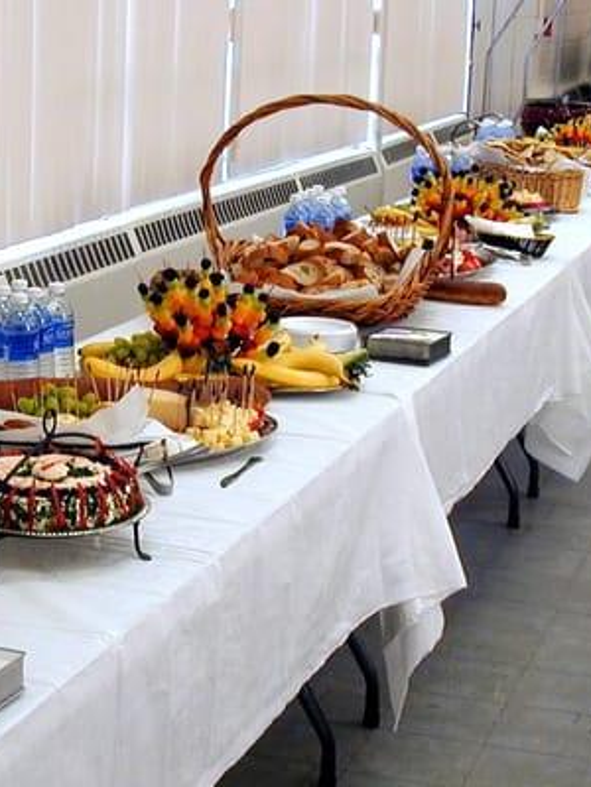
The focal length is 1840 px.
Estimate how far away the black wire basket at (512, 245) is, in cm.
381.1
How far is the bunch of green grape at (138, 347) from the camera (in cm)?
262.1
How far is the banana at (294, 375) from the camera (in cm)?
260.7
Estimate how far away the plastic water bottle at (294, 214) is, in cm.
389.5
